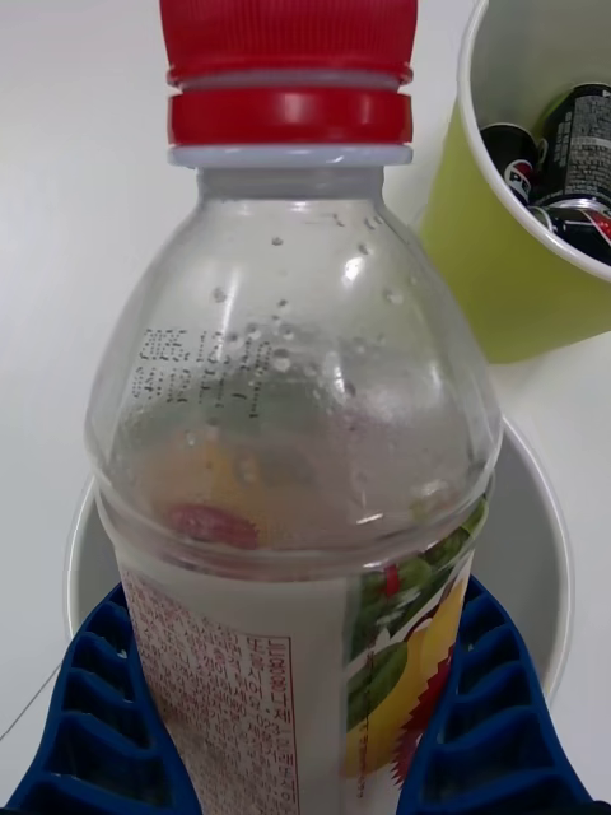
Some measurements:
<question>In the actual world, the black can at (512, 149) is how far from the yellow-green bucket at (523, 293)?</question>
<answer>Straight line: 13 cm.</answer>
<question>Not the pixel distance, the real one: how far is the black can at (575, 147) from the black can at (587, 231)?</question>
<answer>The distance is about 7 cm.</answer>
